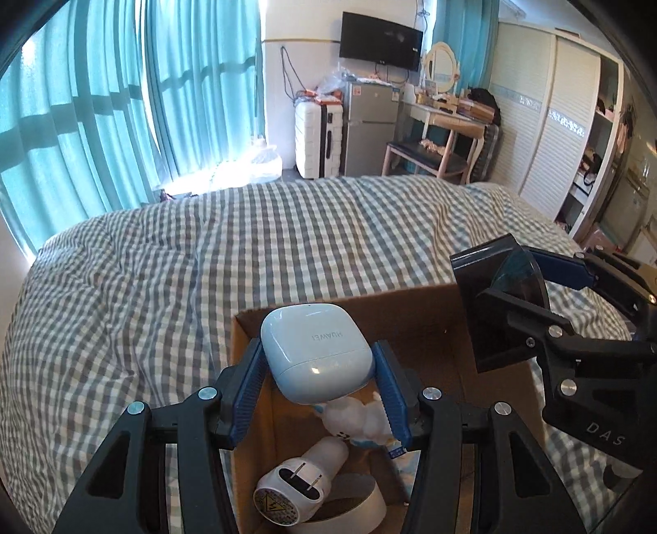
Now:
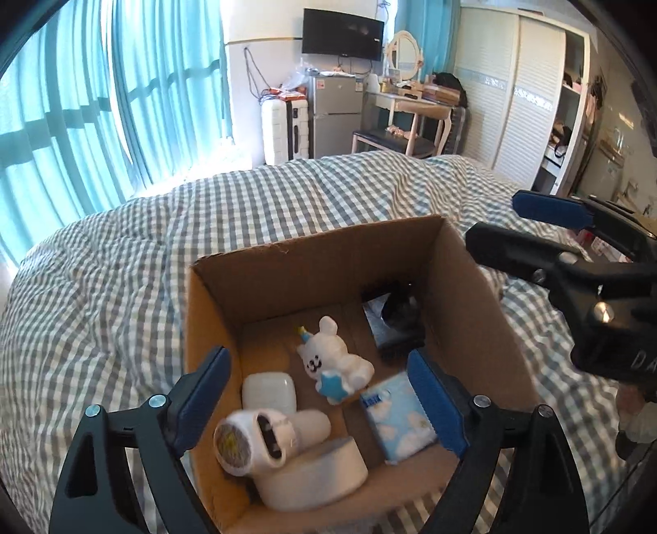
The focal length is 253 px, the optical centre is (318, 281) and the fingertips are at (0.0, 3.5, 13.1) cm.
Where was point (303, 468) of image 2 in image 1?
[332, 518]
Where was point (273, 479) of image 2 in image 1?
[305, 525]
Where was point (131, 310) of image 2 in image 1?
[157, 331]
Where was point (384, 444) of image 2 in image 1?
[404, 488]
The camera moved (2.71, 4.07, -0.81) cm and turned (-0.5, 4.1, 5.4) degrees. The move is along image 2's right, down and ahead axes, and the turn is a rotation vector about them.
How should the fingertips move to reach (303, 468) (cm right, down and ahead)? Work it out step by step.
Match in image 1: (332, 518)
Lens distortion: too large to triangulate
Depth by eye ~ 12.3 cm
Right of the camera ~ -0.9 cm
Down from the camera ~ 11.4 cm
From the fingertips = (right, down, depth) - fingertips = (-0.9, 11.4, 12.3) - (0.0, 3.5, 13.1) = (-0.9, 7.9, -0.8) cm
Between the fingers? no
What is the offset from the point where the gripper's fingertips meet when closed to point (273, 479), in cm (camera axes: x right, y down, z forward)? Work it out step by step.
Match in image 1: (305, 525)
Lens distortion: too large to triangulate
Depth by eye ~ 12.0 cm
Right of the camera ~ -2.8 cm
Down from the camera ~ 12.3 cm
From the fingertips = (right, down, depth) - fingertips = (-2.8, 12.3, 12.0) - (0.0, 3.5, 13.1) = (-2.8, 8.8, -1.1) cm
Between the fingers? no
